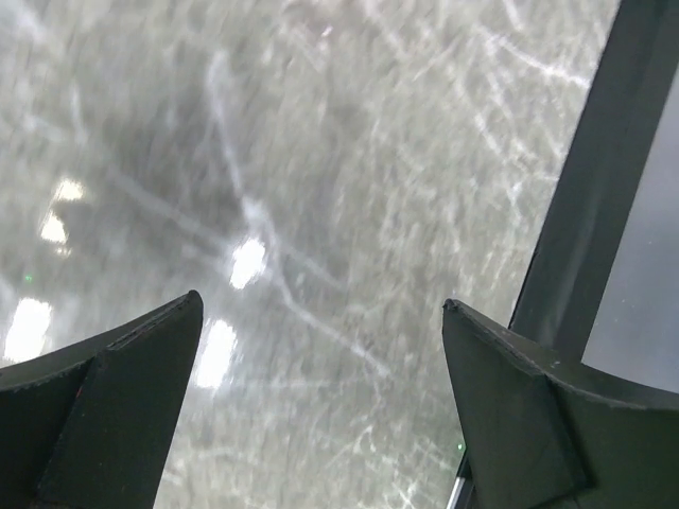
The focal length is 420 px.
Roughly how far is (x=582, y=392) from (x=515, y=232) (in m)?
0.32

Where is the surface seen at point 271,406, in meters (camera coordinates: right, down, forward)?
(-0.046, 0.102, 0.283)

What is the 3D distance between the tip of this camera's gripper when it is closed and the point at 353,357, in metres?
0.17

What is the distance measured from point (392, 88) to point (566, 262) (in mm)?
249

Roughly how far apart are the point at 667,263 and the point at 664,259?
0.01m

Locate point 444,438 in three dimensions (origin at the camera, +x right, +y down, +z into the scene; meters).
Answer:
(0.094, 0.161, 0.368)

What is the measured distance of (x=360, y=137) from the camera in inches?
11.04

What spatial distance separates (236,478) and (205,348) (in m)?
0.10

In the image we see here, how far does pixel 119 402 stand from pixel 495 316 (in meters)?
0.34

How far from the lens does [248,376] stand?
0.27 metres

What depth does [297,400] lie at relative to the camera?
0.29 meters

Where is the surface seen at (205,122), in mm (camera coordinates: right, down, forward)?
(-75, -76, 234)

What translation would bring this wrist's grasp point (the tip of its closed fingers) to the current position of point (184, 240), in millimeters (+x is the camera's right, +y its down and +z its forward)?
(-83, -28, 90)

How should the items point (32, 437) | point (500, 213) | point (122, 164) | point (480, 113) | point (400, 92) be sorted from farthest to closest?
point (500, 213)
point (480, 113)
point (400, 92)
point (122, 164)
point (32, 437)

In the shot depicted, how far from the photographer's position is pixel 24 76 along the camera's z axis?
194mm

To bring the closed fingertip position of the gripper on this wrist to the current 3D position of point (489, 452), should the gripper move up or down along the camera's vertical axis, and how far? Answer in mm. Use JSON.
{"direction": "down", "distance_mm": 31}

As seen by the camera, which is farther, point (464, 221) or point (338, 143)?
point (464, 221)

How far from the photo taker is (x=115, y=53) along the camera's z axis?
20.9cm

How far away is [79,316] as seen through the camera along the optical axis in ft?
0.72

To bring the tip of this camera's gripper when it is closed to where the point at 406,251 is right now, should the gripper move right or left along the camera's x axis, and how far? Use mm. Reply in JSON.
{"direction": "right", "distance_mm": 58}

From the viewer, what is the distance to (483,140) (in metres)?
0.33

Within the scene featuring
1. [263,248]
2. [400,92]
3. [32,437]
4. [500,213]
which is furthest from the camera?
[500,213]

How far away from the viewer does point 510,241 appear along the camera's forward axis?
0.36 metres

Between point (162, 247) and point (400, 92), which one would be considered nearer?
point (162, 247)

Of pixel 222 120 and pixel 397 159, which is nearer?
pixel 222 120

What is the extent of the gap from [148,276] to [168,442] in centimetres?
13.3

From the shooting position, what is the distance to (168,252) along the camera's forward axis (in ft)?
0.78
